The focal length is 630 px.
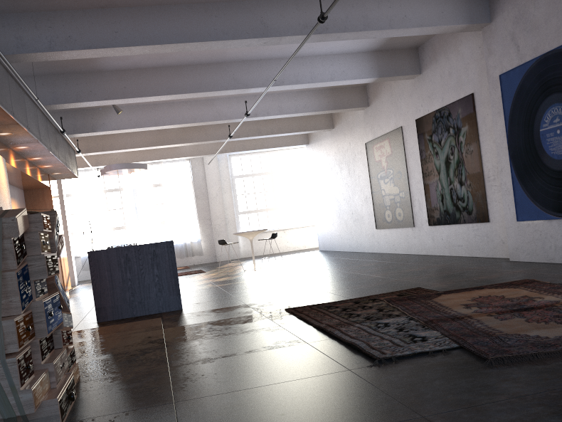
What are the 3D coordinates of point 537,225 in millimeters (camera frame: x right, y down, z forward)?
(3517, 196, 8604)

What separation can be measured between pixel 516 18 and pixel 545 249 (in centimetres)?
313

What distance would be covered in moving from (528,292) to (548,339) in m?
2.07

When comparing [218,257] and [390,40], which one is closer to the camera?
[390,40]

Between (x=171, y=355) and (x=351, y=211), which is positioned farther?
(x=351, y=211)

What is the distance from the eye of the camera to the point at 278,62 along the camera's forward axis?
37.7ft

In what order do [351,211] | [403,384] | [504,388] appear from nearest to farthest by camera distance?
[504,388], [403,384], [351,211]

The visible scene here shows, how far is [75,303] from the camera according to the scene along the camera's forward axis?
39.7 ft

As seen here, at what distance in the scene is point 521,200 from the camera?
29.2ft

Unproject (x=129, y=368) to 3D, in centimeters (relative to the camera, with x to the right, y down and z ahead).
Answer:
(-120, 125, 493)

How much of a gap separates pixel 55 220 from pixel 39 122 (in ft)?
19.5

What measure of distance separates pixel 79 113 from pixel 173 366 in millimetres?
9964

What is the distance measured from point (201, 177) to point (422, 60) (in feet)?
39.4

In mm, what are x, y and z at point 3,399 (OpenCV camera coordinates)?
(-1421, 967, 3205)

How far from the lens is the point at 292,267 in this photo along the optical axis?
14057mm

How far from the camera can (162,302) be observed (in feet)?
28.2

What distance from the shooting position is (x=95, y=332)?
24.3 feet

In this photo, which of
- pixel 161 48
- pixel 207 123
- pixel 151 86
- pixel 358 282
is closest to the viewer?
pixel 161 48

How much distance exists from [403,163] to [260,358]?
929 centimetres

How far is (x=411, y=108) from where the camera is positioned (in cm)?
1264

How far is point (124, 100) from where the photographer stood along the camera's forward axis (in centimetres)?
1103

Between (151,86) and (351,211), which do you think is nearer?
(151,86)

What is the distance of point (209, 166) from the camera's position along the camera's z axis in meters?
22.4
